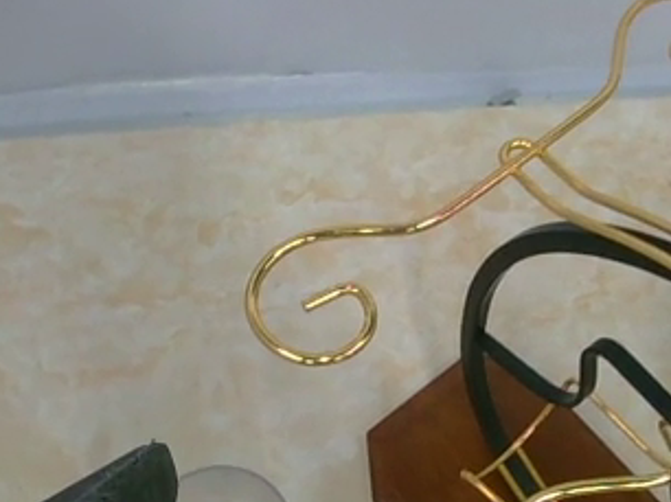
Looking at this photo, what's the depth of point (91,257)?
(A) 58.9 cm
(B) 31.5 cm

A

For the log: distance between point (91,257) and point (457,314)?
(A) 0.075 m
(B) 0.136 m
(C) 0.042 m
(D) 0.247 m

D

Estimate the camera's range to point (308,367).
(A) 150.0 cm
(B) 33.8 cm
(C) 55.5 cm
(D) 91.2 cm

C

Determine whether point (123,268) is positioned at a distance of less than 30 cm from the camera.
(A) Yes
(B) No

B

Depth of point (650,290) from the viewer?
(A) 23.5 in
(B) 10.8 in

A

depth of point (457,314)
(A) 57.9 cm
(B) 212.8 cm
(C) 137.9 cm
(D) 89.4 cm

A

